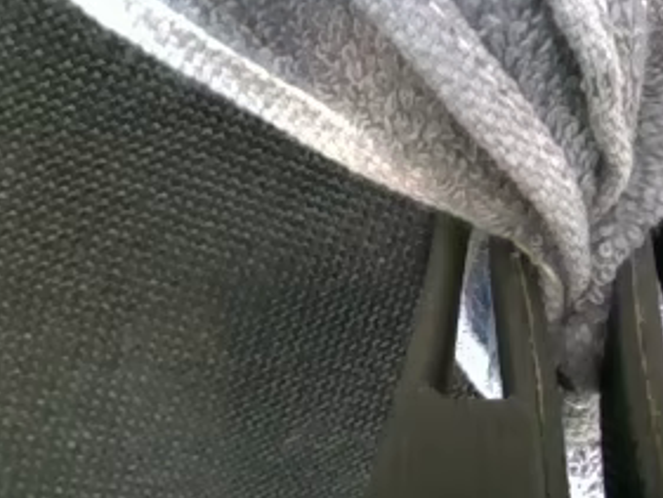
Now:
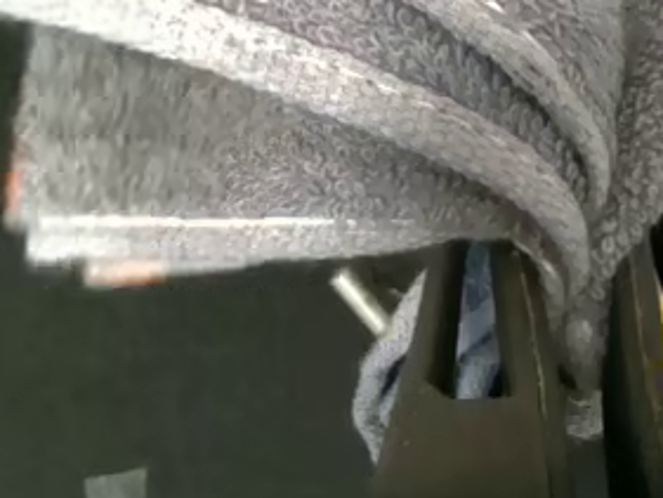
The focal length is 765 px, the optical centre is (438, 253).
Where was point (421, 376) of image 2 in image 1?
on the gripper
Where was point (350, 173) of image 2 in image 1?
moved
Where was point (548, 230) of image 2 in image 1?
moved
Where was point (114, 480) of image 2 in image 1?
out of view
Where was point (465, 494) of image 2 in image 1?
on the gripper
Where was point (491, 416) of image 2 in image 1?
on the gripper
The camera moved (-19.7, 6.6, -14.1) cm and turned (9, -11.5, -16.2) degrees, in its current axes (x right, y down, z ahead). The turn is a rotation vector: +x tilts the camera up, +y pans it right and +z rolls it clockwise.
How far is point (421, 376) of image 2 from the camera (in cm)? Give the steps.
In image 1: it moves with the camera, so can't triangulate
Depth ≈ 9.3 cm
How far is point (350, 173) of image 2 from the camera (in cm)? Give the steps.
In image 1: it moved, so can't triangulate
Depth ≈ 10.2 cm
